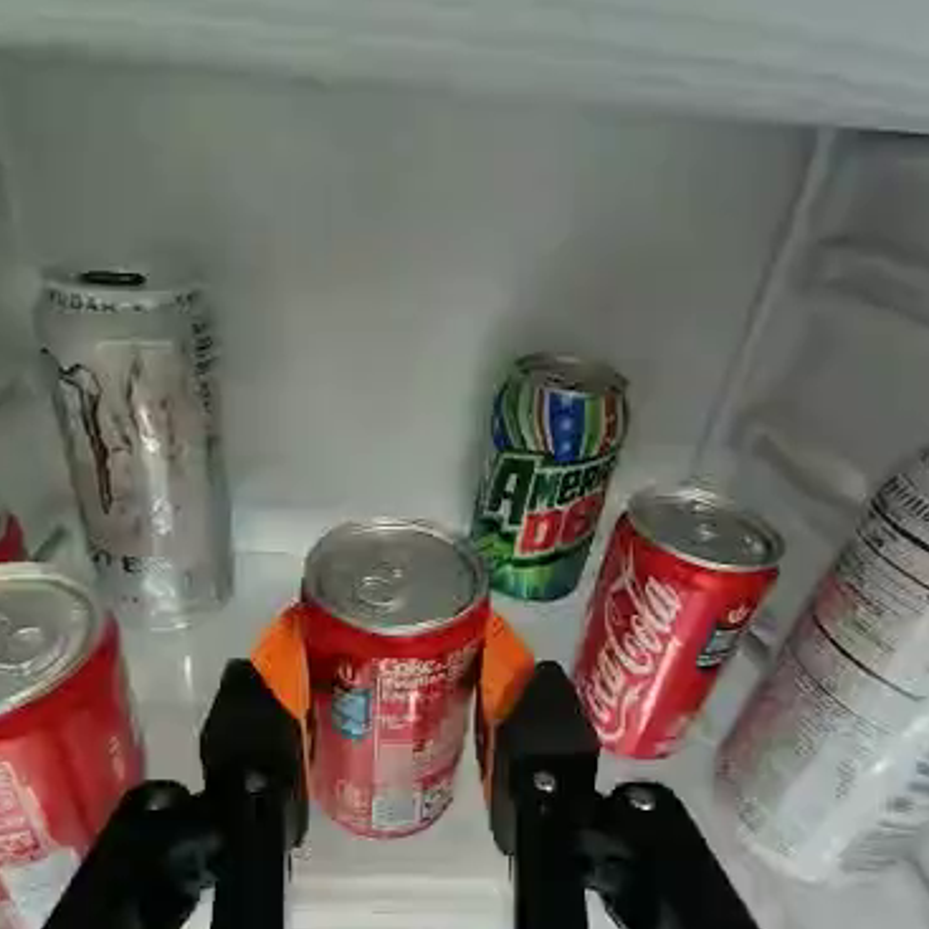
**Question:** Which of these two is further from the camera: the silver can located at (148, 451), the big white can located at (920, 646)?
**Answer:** The silver can.

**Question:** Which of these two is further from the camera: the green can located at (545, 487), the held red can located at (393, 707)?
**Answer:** The green can.

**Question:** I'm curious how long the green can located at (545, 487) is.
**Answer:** 12.2 cm.

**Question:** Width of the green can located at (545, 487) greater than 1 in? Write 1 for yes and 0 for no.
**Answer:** 1

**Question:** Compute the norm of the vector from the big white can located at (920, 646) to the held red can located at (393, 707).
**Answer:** 14.2 cm.

